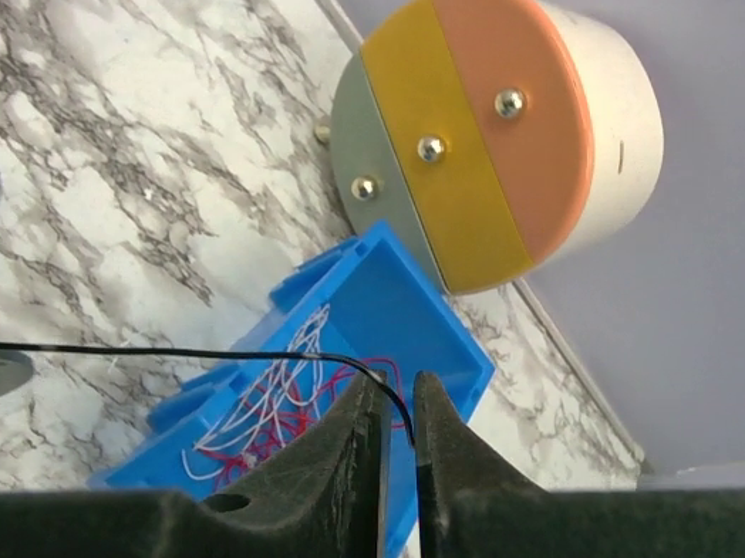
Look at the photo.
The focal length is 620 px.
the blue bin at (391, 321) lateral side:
left
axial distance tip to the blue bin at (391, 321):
228 mm
